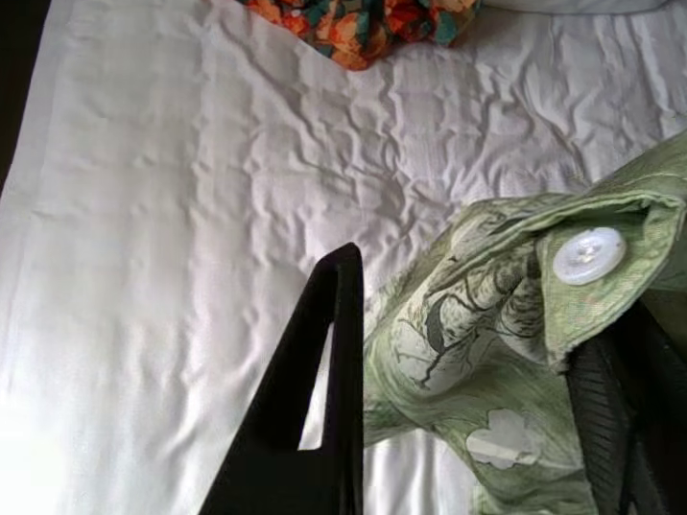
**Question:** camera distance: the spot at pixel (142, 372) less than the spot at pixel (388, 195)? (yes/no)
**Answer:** Yes

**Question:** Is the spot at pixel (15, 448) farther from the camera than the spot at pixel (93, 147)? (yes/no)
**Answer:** No

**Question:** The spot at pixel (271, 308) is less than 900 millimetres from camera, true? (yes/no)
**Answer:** Yes

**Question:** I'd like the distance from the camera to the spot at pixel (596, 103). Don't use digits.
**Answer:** Eight hundred forty-nine millimetres

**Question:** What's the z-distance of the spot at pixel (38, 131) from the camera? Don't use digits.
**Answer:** Seven hundred ninety-seven millimetres

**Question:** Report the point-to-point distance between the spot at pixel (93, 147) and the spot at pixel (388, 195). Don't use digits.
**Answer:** Three hundred sixty-three millimetres

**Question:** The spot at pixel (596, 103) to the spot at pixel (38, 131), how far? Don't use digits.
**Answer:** Seven hundred thirty-four millimetres

